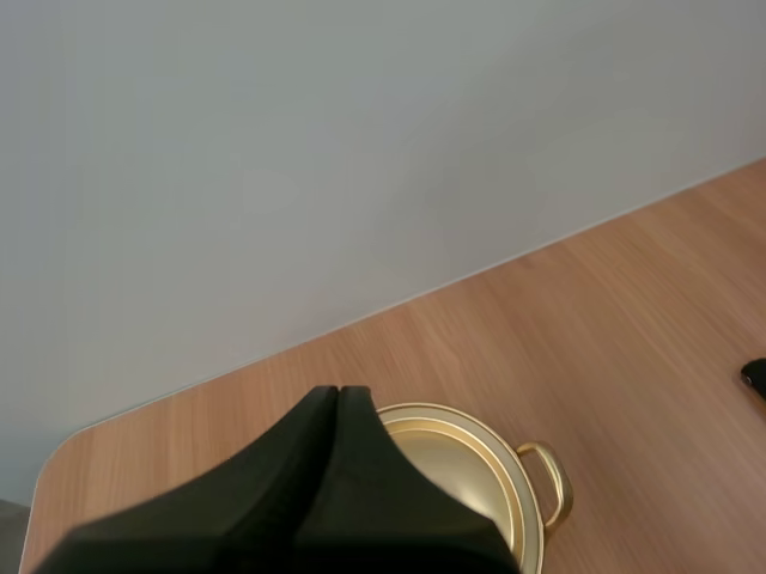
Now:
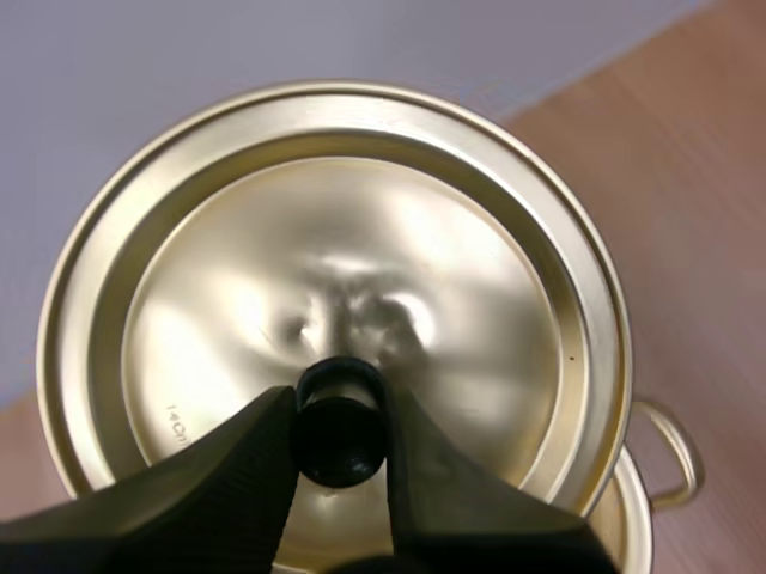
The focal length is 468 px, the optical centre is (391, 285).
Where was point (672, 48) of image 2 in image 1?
[609, 235]
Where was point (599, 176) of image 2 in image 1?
[551, 312]
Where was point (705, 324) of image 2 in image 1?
[625, 426]
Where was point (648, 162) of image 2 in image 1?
[588, 306]
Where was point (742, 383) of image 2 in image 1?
[654, 475]
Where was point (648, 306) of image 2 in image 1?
[581, 408]
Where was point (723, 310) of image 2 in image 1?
[640, 416]
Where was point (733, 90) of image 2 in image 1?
[650, 265]
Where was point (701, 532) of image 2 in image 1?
out of view
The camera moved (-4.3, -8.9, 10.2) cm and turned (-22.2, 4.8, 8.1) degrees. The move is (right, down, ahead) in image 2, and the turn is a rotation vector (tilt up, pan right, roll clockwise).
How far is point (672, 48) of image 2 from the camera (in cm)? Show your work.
Match in image 1: (609, 235)
Lens distortion: small
With the camera's turn undone = (609, 235) rotated by (22.2, -4.8, -8.1) degrees = (566, 7)
Shift in x = 566 - 672 = -106 px
Pixels from centre = 566 - 391 = 175 px
Depth = (focal length · move right - pixels from centre · move ahead) / shift = (468 · (-4.3) - 175 · 10.2) / (-106) = (-2012.4 - 1785) / (-106) = -3797.4 / (-106) = 35.8 cm
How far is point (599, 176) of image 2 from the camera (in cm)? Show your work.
Match in image 1: (551, 312)
Lens distortion: small
With the camera's turn undone = (551, 312) rotated by (22.2, -4.8, -8.1) degrees = (506, 105)
Shift in x = 506 - 599 = -93 px
Pixels from centre = 506 - 391 = 115 px
Depth = (focal length · move right - pixels from centre · move ahead) / shift = (468 · (-4.3) - 115 · 10.2) / (-93) = (-2012.4 - 1173) / (-93) = -3185.4 / (-93) = 34.3 cm
